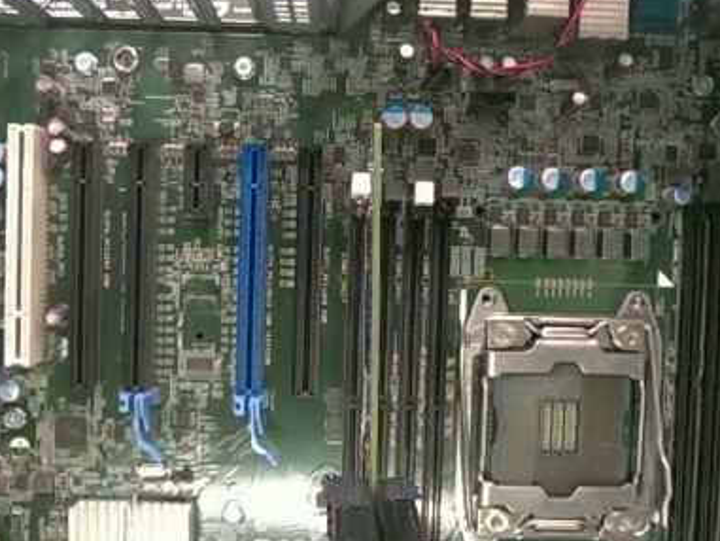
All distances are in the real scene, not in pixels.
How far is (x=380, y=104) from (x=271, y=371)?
4.20 inches

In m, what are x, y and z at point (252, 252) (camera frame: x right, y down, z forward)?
(-0.039, -0.007, 0.269)

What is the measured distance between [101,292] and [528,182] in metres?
0.163

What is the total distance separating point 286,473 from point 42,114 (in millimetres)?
161

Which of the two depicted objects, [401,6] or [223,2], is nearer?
[223,2]

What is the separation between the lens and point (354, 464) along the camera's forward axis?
0.279m

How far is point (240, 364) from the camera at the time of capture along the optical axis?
26.8 cm

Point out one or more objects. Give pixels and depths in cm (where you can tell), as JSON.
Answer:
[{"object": "ram", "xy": [377, 309]}, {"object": "CPU socket", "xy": [564, 411], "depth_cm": 27.9}]

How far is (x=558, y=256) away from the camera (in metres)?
0.275

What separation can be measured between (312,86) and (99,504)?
0.173 metres

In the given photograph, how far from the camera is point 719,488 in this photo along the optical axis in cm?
28.3

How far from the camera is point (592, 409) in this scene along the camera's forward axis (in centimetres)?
27.9

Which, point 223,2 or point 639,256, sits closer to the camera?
point 223,2

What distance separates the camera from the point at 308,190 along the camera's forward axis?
0.268 meters

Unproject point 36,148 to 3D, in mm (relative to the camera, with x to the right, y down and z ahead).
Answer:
(-114, -43, 258)

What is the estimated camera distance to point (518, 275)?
0.916 ft

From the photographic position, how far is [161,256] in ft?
0.899

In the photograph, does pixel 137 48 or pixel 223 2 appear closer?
pixel 223 2
